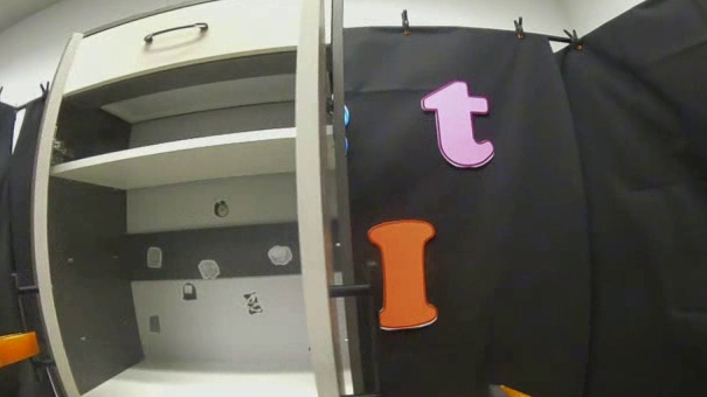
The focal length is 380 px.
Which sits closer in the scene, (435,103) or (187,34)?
(187,34)

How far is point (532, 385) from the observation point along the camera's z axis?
71.3cm

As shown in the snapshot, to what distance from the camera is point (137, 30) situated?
462 mm

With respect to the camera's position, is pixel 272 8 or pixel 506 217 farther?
pixel 506 217

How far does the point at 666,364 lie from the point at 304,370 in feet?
2.52

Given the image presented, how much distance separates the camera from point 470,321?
752 mm

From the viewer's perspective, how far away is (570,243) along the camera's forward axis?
76.7 centimetres

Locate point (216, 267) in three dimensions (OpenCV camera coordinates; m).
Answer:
(-0.272, 0.147, 0.692)

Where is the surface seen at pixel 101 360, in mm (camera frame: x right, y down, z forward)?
(-472, 306, 507)

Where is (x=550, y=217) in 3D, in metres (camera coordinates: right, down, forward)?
(0.452, 0.038, 0.774)

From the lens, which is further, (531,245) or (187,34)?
(531,245)

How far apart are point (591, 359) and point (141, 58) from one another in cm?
117.4

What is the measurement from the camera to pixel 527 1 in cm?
106.8

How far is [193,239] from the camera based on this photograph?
2.289 ft

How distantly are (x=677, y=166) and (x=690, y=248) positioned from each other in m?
0.20

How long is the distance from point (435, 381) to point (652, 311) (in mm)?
534

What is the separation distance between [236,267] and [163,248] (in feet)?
0.56

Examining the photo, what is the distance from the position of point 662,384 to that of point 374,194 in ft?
2.68

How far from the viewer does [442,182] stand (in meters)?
0.80

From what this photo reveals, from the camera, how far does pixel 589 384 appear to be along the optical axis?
70.4 centimetres

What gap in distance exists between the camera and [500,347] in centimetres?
73.5
